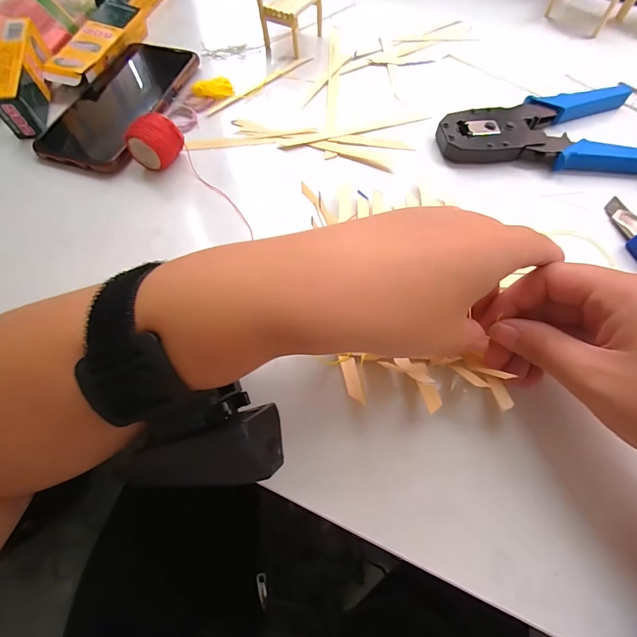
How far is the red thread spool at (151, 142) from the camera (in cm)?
27.7
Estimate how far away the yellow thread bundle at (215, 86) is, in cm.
32.4
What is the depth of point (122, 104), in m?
0.31
